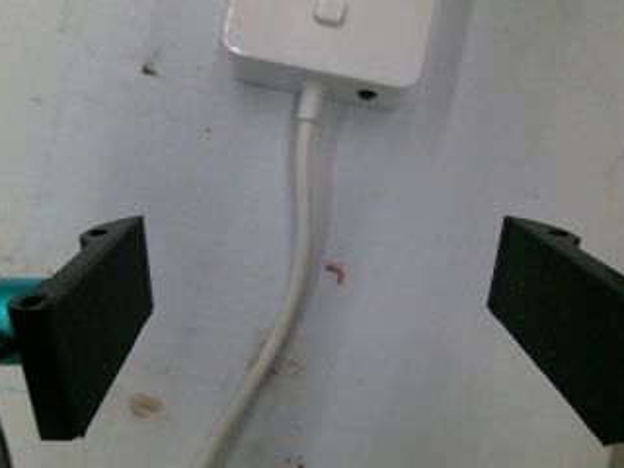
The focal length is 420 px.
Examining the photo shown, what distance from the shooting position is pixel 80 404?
0.230 ft

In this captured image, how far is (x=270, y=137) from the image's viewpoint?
206mm

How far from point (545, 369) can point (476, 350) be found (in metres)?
0.12

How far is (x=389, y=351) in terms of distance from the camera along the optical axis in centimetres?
20.5

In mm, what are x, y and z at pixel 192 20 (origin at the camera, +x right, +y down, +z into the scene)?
(-60, -106, 206)

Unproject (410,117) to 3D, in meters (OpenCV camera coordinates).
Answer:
(0.047, -0.056, 0.209)

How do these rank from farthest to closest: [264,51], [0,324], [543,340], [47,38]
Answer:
1. [47,38]
2. [264,51]
3. [543,340]
4. [0,324]

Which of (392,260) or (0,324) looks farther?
(392,260)

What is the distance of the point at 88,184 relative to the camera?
0.20 meters

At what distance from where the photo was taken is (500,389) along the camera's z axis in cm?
20.7

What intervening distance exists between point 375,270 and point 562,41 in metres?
0.14

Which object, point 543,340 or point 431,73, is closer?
point 543,340

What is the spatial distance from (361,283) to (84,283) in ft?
0.49

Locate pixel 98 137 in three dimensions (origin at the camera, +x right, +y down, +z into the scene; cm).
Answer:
(-10.6, -4.8, 20.2)

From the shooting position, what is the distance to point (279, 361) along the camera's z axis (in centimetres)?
20.3

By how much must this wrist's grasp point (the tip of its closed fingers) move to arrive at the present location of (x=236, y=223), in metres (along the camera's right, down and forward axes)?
(-0.038, -0.013, 0.090)

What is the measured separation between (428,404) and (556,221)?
0.353 ft

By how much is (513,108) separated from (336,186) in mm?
94

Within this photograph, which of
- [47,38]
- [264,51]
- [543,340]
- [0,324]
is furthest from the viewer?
[47,38]

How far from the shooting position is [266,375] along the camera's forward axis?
0.663 ft

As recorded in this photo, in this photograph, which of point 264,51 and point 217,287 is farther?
point 217,287

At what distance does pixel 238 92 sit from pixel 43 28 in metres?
0.10

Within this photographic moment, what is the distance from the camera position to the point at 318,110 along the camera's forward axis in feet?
0.63

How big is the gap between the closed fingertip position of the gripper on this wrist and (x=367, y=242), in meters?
0.10

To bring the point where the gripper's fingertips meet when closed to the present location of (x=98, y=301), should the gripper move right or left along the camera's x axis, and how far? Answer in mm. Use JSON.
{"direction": "left", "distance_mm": 43}

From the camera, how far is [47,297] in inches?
2.59

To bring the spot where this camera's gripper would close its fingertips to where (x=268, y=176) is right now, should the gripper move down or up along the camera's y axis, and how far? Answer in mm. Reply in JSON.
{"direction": "up", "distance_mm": 35}
